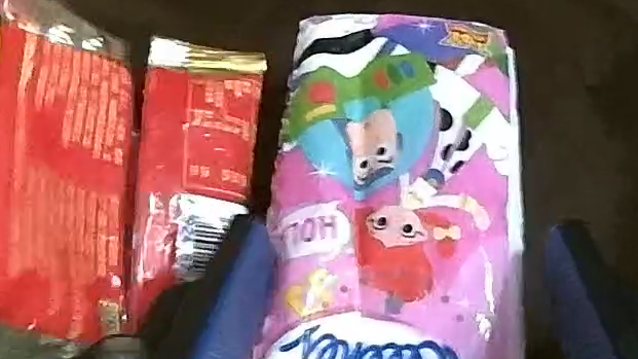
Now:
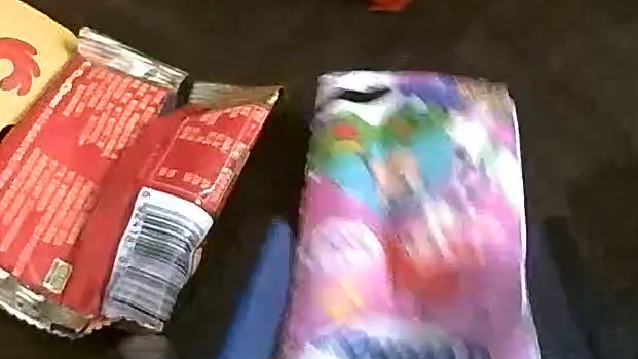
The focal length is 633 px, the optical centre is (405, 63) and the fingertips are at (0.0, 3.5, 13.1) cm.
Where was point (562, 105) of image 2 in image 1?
[575, 7]
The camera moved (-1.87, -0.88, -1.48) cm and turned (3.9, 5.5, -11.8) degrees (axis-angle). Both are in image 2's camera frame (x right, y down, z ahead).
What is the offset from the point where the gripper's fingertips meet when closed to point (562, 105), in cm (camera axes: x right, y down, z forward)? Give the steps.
Same point in image 1: (575, 7)
Lens distortion: small
Without the rotation = (575, 7) rotated by (-3.9, -5.5, 11.8) degrees = (515, 80)
Shift in x = 515 - 562 = -47 px
Pixels from centre = 515 - 405 = 110 px
Depth = (focal length * move right - pixels from centre * move ahead) / shift = (633 * (-1.87) - 110 * (-1.48)) / (-47) = (-1183.71 - (-162.8)) / (-47) = -1020.91 / (-47) = 21.7 cm
Right of the camera = (x - centre x) * depth / focal length = (562 - 405) * 21.7 / 633 = 5.4 cm
Down from the camera = (y - centre y) * depth / focal length = (105 - 63) * 21.7 / 633 = 1.4 cm
From the fingertips = (right, down, depth) - fingertips = (5.4, 1.4, 21.7) - (0.0, 3.5, 13.1) = (5.4, -2.1, 8.6) cm
Would the fingertips close on that exact spot? no
